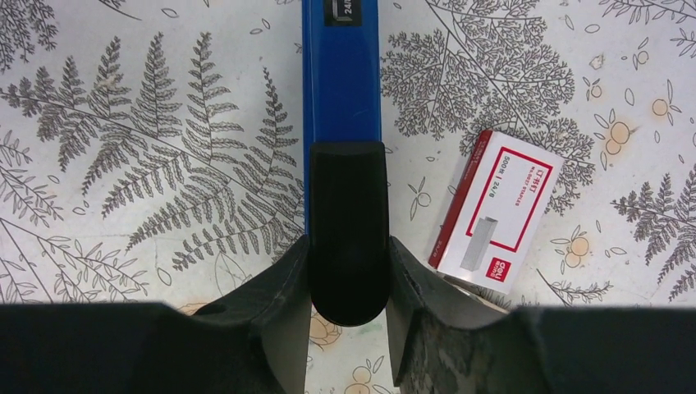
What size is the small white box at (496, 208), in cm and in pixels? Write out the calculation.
Physical size ≈ 6.8 cm
Edge pixels: (468, 281), (523, 142)
Size in pixels = √((523 - 468)² + (281 - 142)²) = 149 px
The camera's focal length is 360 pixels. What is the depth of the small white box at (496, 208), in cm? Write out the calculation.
Distance from the camera = focal length × physical size / size in pixels = 360 × 6.8 / 149 = 16.4 cm
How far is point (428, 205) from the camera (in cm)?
17.0
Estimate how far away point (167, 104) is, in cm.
15.4
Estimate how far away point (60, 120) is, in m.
0.15
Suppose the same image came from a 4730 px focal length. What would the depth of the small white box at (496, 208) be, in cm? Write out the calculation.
Distance from the camera = focal length × physical size / size in pixels = 4730 × 6.8 / 149 = 215.9 cm
